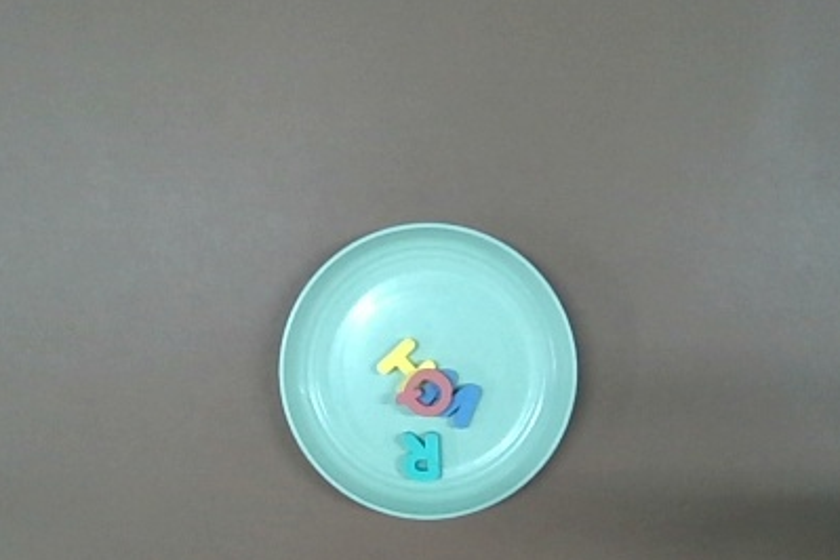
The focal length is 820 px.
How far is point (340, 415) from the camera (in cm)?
57.0
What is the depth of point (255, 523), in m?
0.589
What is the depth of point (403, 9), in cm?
54.6
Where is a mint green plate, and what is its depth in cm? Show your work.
Pixel: (438, 285)
Endpoints: (281, 371), (575, 371)
Size in the image = 575 - 281 = 294 px
Actual size ≈ 19.8 cm
Distance = focal length * actual size / size in the image = 820 * 19.8 / 294 = 55.2 cm
